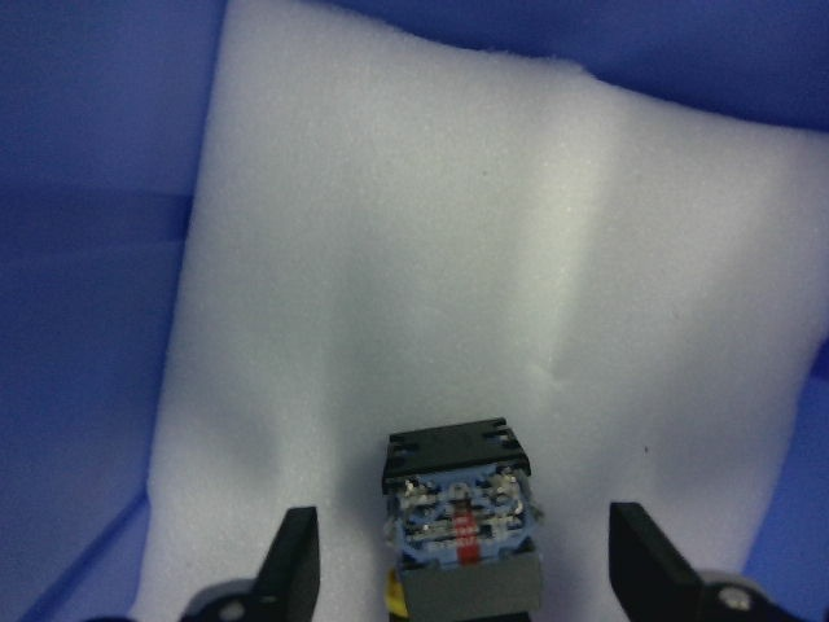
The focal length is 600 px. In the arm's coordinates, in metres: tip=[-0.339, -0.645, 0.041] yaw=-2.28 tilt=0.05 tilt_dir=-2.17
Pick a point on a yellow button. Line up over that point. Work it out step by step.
Yellow button: at (460, 544)
Going straight down, the gripper lands at: (461, 529)
Error right in the image ≈ -0.003 m
Error up in the image ≈ 0.007 m (as if seen from straight overhead; perspective puts the point's pixel below the landing spot)
Image right, in the arm's axes = (cos(yaw), sin(yaw)) = (cos(-2.28), sin(-2.28)) = (-0.651, -0.759)
Image up, in the arm's axes = (-sin(yaw), cos(yaw)) = (0.759, -0.651)
Move = error right × image right + error up × image up = -0.003 × (-0.651, -0.759) + 0.007 × (0.759, -0.651) = (0.007, -0.002) m
Target = tip + move = (-0.339, -0.645) + (0.007, -0.002) = (-0.332, -0.647) m
Distance to move = √(0.007² + (-0.002)²) = 0.007 m
Already lined up (within 0.02 m)? 0.007 < 0.02, so yes
